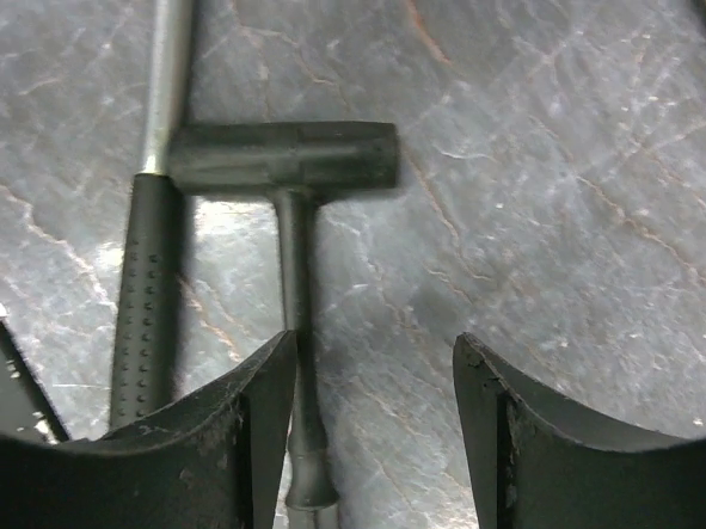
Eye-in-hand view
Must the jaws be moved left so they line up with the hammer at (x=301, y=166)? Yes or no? Yes.
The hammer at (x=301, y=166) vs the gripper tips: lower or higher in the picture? In the picture, the hammer at (x=301, y=166) appears higher than the gripper tips.
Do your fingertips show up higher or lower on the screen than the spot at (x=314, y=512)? In the image, the fingertips appear higher than the spot at (x=314, y=512).
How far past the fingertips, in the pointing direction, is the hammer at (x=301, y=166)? Close to 4.3 cm.
